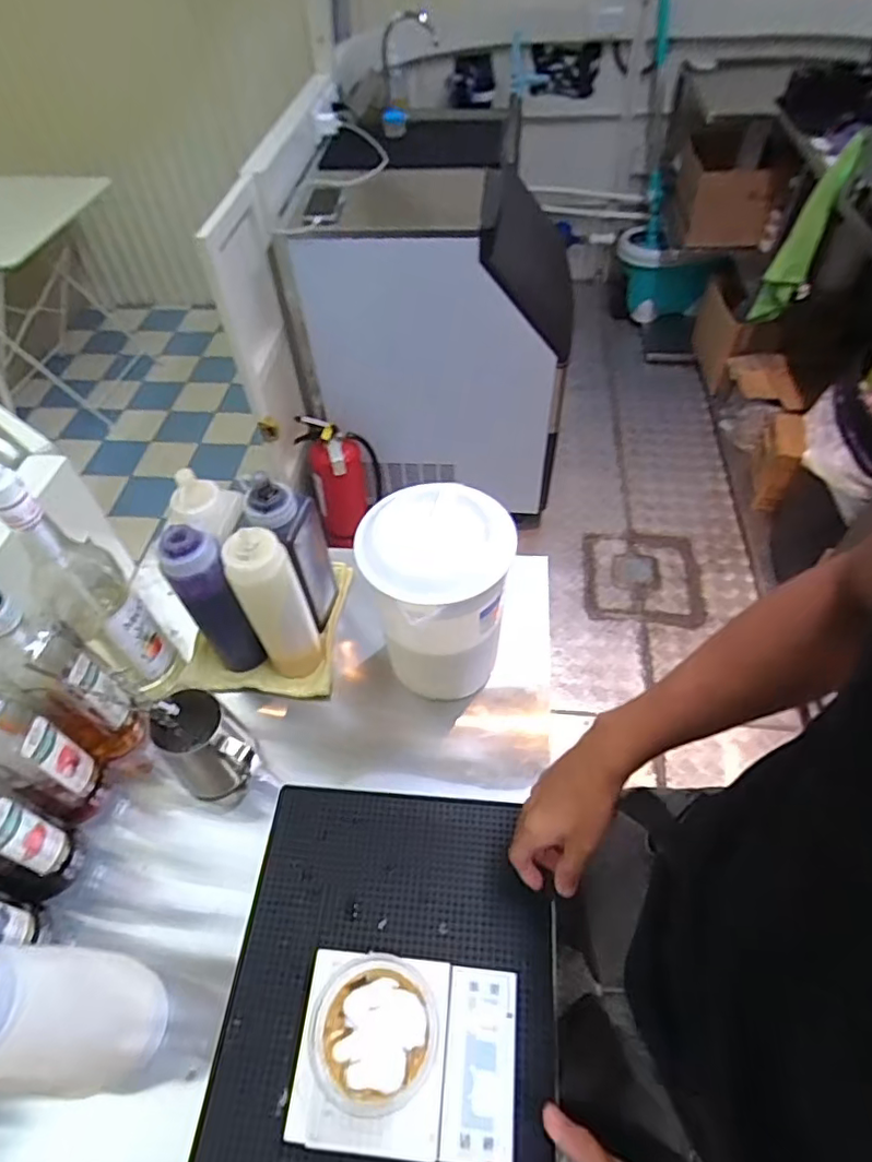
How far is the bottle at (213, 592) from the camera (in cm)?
70.6
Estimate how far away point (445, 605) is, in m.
0.619
